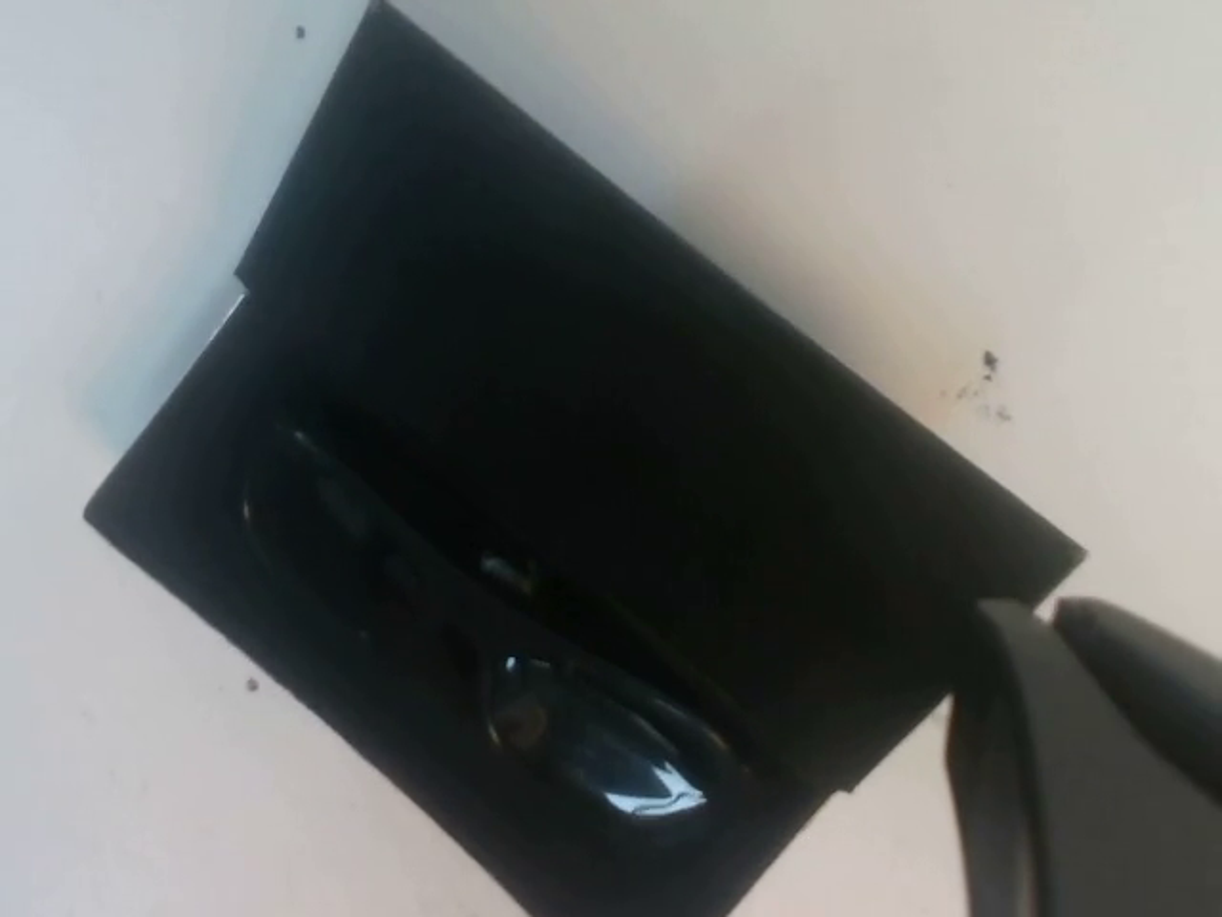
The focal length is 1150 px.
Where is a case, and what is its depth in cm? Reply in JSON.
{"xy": [632, 478], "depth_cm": 24.7}
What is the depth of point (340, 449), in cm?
26.4
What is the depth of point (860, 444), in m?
0.23
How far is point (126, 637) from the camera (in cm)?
31.0
